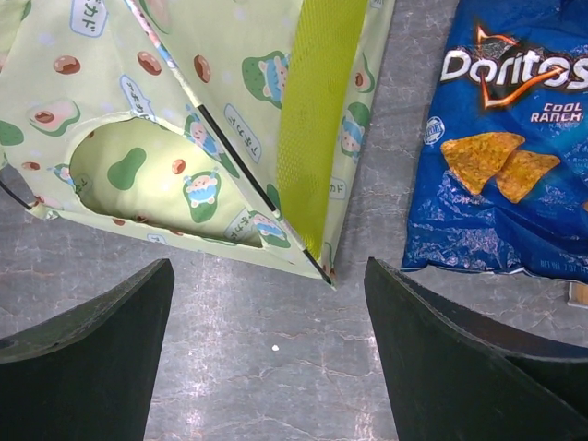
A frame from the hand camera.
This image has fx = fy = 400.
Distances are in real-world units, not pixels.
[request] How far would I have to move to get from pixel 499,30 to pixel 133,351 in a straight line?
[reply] 431 mm
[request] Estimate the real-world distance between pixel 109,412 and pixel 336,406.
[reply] 381 mm
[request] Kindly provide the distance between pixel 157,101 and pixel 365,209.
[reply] 247 mm
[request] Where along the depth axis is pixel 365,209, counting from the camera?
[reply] 439 mm
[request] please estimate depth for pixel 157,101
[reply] 282 mm
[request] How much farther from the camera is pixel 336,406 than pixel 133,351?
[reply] 321 mm
